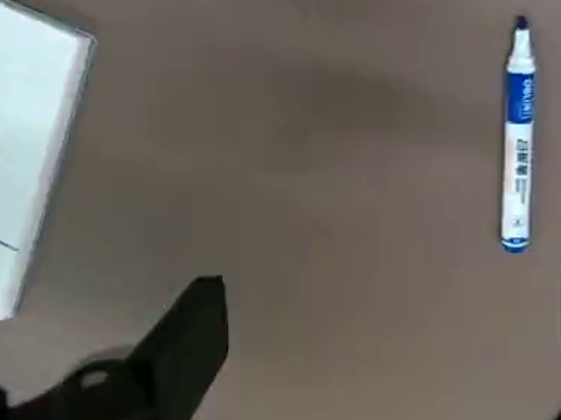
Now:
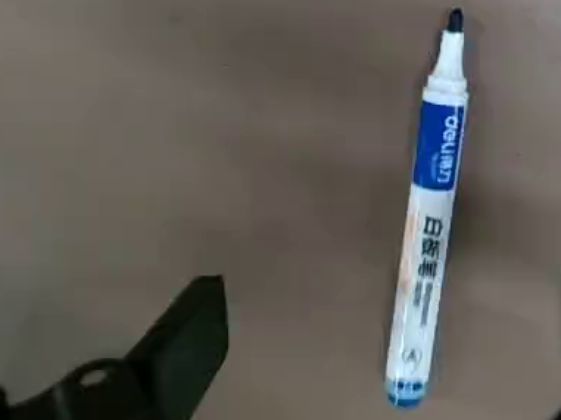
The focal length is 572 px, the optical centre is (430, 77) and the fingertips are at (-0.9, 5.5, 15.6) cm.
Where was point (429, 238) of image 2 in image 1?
[521, 152]
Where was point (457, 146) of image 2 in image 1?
[532, 97]
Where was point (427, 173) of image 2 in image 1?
[515, 114]
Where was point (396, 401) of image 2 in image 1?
[507, 249]
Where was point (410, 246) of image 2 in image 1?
[509, 159]
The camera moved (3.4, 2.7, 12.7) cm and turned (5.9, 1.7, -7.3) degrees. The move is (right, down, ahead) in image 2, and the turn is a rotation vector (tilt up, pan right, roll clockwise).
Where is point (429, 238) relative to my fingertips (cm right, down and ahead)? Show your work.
Match in image 1: (521, 152)
Lens distortion: small
With the camera's turn undone = (521, 152) rotated by (-5.9, -1.7, 7.3) degrees = (491, 223)
Disparity in x = 491 - 429 = 62 px
Pixels from centre = 491 - 430 = 61 px
Depth = (focal length * move right - pixels from centre * move ahead) / disparity = (572 * 3.4 - 61 * 12.7) / 62 = (1944.8 - 774.7) / 62 = 1170.1 / 62 = 18.9 cm
Right of the camera = (x - centre x) * depth / focal length = (429 - 430) * 18.9 / 572 = 0.0 cm
Down from the camera = (y - centre y) * depth / focal length = (238 - 77) * 18.9 / 572 = 5.3 cm
From the fingertips = (right, down, depth) - fingertips = (0.0, 5.3, 18.9) - (-0.9, 5.5, 15.6) = (0.9, -0.2, 3.3) cm
If I closed now, would that point be between the fingertips? no
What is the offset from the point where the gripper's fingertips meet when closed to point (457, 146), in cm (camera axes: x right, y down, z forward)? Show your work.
Match in image 1: (532, 97)
Lens distortion: small
With the camera's turn undone = (532, 97) rotated by (-5.9, -1.7, 7.3) degrees = (508, 168)
Disparity in x = 508 - 457 = 51 px
Pixels from centre = 508 - 430 = 78 px
Depth = (focal length * move right - pixels from centre * move ahead) / disparity = (572 * 3.4 - 78 * 12.7) / 51 = (1944.8 - 990.6) / 51 = 954.2 / 51 = 18.7 cm
Right of the camera = (x - centre x) * depth / focal length = (457 - 430) * 18.7 / 572 = 0.9 cm
Down from the camera = (y - centre y) * depth / focal length = (146 - 77) * 18.7 / 572 = 2.3 cm
From the fingertips = (right, down, depth) - fingertips = (0.9, 2.3, 18.7) - (-0.9, 5.5, 15.6) = (1.8, -3.2, 3.1) cm
If I closed now, would that point be between the fingertips? no
